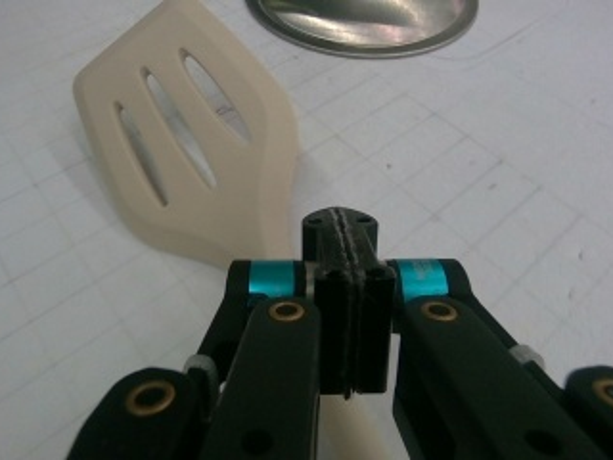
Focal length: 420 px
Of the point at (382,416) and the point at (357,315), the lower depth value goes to the point at (357,315).
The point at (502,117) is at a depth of eight inches.
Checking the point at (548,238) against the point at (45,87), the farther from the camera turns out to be the point at (45,87).
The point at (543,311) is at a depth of six inches.
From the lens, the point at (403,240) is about six inches away.
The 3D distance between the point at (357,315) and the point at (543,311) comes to four inches.
